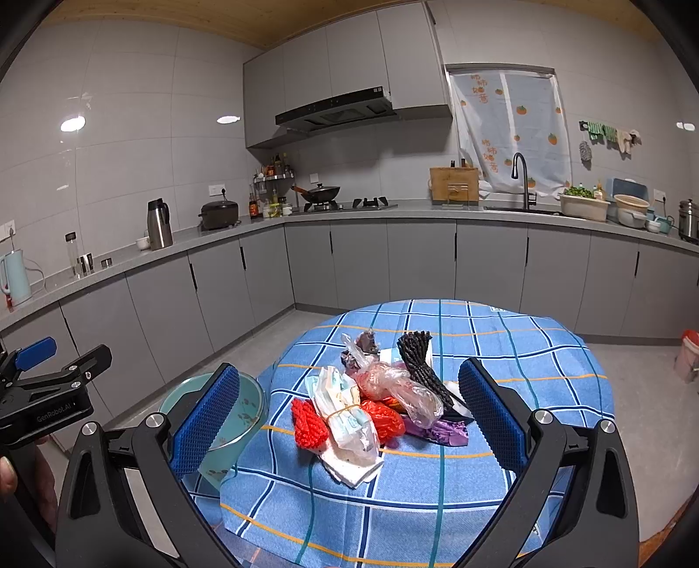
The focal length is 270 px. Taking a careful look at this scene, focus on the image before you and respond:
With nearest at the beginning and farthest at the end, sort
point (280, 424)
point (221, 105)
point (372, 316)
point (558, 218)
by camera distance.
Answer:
point (280, 424) < point (372, 316) < point (558, 218) < point (221, 105)

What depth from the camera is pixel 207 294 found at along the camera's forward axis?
4.765 feet

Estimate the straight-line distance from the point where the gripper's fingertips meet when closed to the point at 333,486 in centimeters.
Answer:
22.8

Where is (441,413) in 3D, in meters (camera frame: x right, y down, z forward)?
(0.107, 0.143, 0.268)

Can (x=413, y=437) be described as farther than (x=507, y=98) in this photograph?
No

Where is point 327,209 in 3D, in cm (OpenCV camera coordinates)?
(-13.7, -59.2, 199.8)

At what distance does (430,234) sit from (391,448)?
139.7cm

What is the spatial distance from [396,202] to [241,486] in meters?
2.080

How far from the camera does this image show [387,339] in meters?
0.564

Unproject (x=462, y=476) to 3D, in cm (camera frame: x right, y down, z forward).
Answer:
(13.4, 21.8, 23.2)

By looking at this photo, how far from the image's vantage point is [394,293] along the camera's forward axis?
176.3 cm

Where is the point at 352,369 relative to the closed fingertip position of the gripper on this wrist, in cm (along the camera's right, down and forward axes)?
(1.0, 10.7, 32.3)

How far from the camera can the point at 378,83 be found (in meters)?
1.492

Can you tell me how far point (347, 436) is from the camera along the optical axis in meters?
0.261

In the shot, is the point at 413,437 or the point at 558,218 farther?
the point at 558,218

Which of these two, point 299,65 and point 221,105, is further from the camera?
point 221,105

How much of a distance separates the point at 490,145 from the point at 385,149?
0.852m

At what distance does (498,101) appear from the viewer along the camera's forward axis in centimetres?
149.5

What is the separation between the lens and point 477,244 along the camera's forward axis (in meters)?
1.405

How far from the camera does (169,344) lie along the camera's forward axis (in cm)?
122.8

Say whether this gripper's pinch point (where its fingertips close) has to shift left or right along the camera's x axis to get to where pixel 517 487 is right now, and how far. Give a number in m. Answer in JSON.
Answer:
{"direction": "right", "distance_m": 0.040}

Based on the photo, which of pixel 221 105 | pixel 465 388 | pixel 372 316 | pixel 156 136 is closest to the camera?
pixel 465 388

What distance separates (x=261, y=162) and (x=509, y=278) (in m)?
2.378

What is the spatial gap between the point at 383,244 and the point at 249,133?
65.99 inches

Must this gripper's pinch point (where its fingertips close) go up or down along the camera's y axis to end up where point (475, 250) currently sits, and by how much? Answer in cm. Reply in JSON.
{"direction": "up", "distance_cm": 24.8}

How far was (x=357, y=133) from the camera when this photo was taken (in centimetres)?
203.8

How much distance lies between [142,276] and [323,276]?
4.098ft
